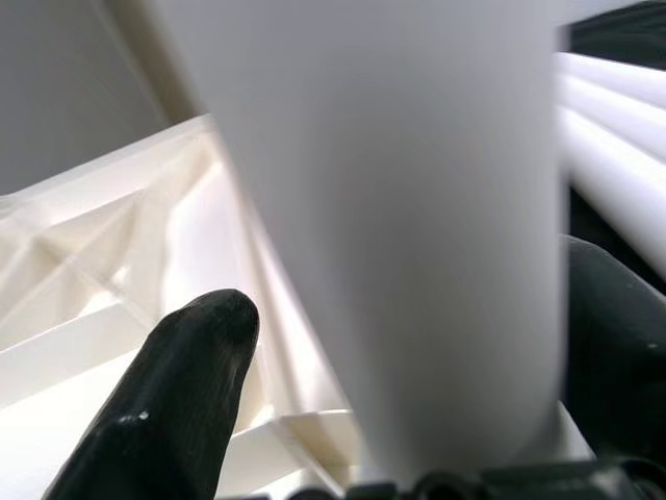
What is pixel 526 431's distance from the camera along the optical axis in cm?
6.8

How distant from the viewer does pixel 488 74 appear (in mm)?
55

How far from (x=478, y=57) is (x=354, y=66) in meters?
0.02

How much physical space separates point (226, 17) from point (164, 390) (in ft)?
0.18

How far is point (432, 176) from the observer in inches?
2.37

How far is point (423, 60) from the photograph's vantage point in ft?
0.18

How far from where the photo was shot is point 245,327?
90 millimetres

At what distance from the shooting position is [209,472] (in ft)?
0.22

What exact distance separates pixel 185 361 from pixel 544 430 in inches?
2.36

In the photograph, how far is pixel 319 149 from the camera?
61 millimetres

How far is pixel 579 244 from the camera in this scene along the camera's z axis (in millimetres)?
78

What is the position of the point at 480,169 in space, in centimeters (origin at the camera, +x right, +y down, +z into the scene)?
(2.1, -1.1, 6.0)

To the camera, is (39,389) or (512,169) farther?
(39,389)

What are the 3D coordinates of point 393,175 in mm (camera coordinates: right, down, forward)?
(9, -10, 60)

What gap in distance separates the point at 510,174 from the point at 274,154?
0.115 ft

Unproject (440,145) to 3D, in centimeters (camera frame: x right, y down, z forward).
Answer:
(1.5, -1.4, 5.9)

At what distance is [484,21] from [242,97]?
0.03 metres

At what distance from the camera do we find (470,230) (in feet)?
0.21
